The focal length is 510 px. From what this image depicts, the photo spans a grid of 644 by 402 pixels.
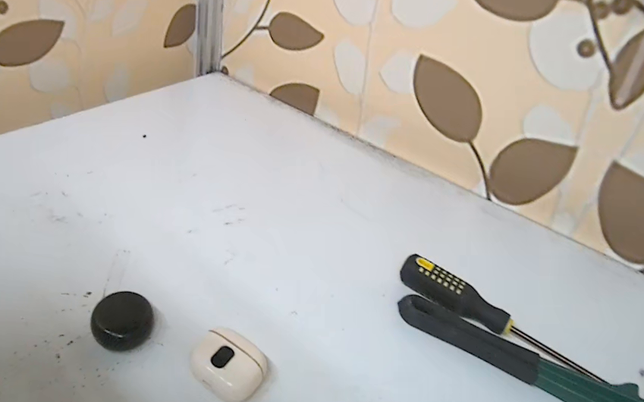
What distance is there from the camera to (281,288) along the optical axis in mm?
470

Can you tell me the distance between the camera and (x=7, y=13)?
59.3cm

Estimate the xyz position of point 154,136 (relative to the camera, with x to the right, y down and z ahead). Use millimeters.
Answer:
(-223, -80, 647)

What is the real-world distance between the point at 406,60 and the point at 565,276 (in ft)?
0.98

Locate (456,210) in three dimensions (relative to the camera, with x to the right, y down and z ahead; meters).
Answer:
(0.145, 0.008, 0.633)

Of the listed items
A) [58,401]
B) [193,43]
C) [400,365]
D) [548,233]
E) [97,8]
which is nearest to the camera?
[58,401]

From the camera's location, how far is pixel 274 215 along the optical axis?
559 mm

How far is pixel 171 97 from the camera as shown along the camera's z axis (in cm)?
75.2

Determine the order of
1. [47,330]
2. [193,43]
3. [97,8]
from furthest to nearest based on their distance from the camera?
[193,43] → [97,8] → [47,330]

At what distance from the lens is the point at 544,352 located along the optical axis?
470 mm

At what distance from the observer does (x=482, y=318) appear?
472 millimetres

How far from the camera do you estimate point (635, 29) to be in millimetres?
550

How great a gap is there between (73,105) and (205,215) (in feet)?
1.20

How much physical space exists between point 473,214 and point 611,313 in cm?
15.5

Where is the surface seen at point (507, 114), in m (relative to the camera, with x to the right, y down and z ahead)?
(0.206, -0.096, 0.647)

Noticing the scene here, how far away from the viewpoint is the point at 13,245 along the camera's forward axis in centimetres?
44.2

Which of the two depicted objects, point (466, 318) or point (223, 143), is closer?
point (466, 318)

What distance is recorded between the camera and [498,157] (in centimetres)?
67.0

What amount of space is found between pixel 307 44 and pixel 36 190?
447mm

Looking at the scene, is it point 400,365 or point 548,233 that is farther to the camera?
point 548,233

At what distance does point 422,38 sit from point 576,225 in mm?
266

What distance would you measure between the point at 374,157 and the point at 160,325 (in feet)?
1.27

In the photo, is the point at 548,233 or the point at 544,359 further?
the point at 548,233
